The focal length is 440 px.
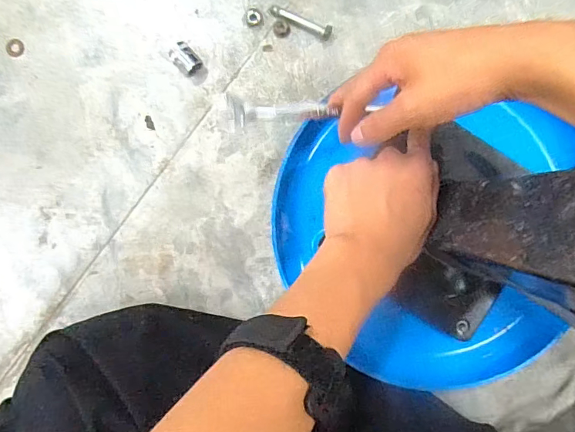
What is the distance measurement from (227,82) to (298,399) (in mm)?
301

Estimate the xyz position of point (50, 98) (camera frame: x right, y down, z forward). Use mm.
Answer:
(-221, -110, 409)

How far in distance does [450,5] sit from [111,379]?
42.9 centimetres

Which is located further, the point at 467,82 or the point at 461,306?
the point at 461,306

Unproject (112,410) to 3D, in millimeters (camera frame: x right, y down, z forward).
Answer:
(-117, 130, 294)

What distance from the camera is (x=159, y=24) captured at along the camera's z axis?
1.337ft

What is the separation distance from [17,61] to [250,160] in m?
0.234

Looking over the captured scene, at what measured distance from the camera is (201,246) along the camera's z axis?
0.412 m

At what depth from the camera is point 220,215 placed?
0.412m

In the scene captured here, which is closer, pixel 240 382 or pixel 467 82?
pixel 240 382

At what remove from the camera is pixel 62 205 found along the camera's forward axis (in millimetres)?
411

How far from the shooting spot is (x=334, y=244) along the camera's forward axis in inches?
11.61

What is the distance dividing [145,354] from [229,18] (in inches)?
12.02

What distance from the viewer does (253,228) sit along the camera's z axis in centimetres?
41.3

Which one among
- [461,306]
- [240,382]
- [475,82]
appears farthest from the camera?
[461,306]

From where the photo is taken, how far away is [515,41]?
0.231 metres

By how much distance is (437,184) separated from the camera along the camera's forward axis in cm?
34.4

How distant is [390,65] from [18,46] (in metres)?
0.345

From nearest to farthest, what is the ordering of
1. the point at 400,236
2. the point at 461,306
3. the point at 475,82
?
the point at 475,82 < the point at 400,236 < the point at 461,306

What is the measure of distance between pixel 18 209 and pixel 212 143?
0.628 feet

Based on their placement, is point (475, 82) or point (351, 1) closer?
point (475, 82)

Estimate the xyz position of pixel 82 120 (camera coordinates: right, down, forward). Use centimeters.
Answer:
(-19.1, -8.9, 40.8)

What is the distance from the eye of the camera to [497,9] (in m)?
0.411
